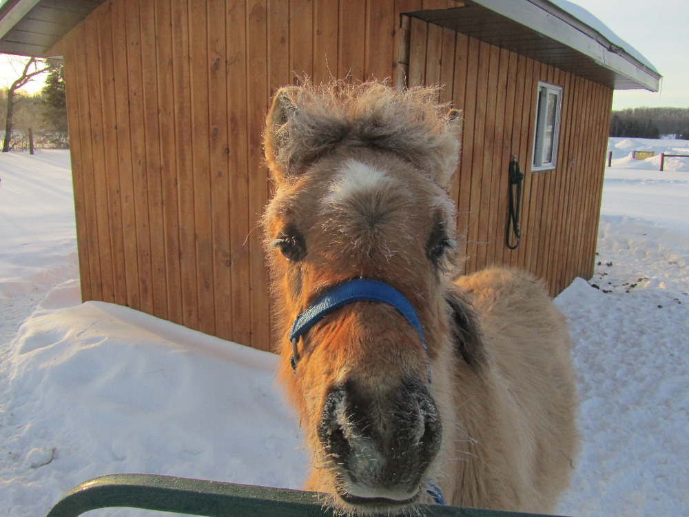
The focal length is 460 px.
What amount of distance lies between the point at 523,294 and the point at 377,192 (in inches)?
86.5

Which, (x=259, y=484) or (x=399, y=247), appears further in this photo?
(x=259, y=484)

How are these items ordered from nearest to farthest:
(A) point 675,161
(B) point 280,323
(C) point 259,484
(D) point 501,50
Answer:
1. (B) point 280,323
2. (C) point 259,484
3. (D) point 501,50
4. (A) point 675,161

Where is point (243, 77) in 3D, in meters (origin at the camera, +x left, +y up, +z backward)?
(0.93, 1.66, -4.27)

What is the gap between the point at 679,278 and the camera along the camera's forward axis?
26.7 ft

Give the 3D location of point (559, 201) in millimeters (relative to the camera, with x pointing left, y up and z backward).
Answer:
(-3219, 850, -6938)

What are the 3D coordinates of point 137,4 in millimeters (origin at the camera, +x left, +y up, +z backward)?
(2149, 2635, -4816)

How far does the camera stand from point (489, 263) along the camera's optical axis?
5.34 metres

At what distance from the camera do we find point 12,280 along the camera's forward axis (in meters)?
6.68

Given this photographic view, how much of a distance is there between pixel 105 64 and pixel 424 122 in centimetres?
494

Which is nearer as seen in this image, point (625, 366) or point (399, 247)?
point (399, 247)

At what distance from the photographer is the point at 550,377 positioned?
8.33 ft

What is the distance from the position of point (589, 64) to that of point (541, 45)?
1546mm

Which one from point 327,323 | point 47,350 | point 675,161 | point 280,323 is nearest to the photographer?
point 327,323

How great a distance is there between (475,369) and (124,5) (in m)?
5.26

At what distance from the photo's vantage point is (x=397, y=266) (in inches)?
48.9

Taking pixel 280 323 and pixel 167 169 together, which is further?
pixel 167 169

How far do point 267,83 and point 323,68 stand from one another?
0.61 metres

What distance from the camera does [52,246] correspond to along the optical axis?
8883 mm

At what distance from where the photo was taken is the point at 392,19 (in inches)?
135

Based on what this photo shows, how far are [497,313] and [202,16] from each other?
3.80m

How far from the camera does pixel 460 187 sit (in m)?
4.54

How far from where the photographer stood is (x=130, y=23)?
16.1 ft
